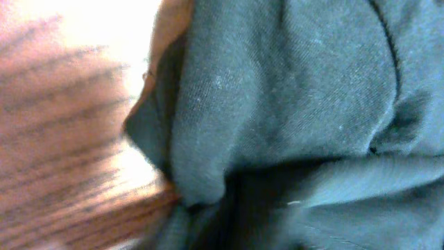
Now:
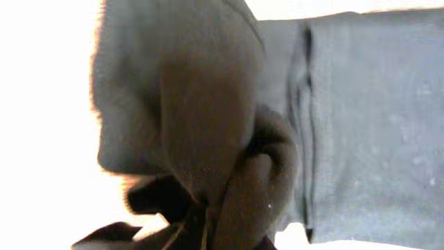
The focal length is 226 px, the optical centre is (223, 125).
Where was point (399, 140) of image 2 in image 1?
out of view
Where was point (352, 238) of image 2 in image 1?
out of view
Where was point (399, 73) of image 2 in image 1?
out of view
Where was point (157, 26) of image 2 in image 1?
out of view
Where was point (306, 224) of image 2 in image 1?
out of view
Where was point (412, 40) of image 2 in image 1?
out of view
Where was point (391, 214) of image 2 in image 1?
out of view
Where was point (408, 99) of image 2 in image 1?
out of view
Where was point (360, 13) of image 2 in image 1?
out of view
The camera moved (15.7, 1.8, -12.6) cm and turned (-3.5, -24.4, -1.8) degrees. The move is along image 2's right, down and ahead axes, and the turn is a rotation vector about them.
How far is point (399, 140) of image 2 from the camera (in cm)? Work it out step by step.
Same point in image 1: out of view, so can't triangulate
Depth by eye ≈ 22.7 cm
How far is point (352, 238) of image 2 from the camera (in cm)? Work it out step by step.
Same point in image 1: out of view, so can't triangulate
Depth by eye ≈ 24.2 cm
